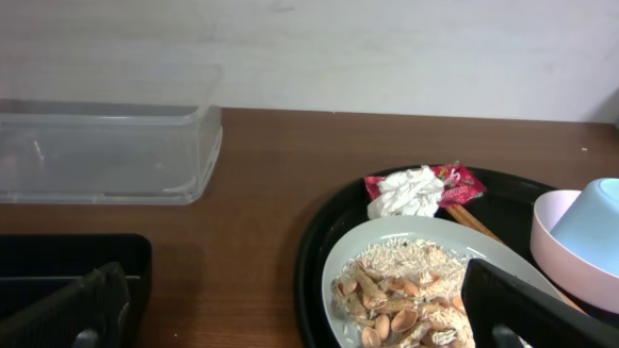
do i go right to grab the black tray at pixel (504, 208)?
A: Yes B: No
A
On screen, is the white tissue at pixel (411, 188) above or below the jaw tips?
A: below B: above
B
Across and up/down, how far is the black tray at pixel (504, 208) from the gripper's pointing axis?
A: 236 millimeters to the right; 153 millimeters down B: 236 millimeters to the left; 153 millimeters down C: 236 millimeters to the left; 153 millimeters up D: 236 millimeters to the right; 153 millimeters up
A
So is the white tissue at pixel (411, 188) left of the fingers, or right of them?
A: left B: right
B
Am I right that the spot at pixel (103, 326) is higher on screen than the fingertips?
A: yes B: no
B
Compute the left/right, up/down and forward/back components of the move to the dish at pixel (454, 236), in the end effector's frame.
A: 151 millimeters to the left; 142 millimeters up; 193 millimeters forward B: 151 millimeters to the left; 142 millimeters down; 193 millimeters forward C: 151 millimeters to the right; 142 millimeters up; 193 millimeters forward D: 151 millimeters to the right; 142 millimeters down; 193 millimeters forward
D
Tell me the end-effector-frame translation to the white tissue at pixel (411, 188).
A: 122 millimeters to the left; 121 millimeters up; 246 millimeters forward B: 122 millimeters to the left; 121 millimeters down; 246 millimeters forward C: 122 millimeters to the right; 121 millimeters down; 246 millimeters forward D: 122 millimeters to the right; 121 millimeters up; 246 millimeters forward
C
